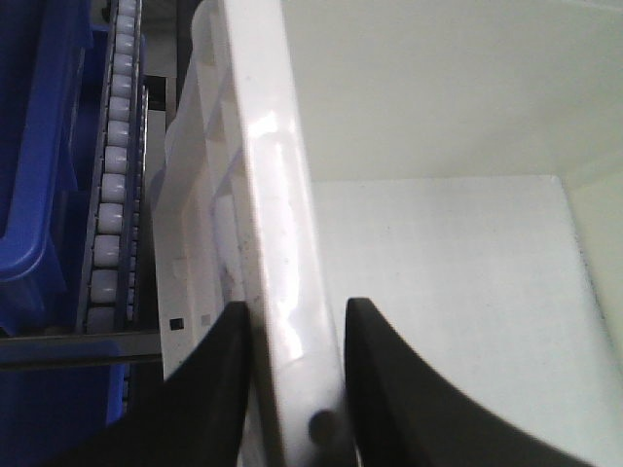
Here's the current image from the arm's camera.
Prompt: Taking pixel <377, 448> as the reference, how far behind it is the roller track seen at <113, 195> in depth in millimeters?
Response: By about 411 millimeters.

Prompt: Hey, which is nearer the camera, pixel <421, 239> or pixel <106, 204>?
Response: Should be pixel <421, 239>.

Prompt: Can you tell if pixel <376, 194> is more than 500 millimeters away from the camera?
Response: No.

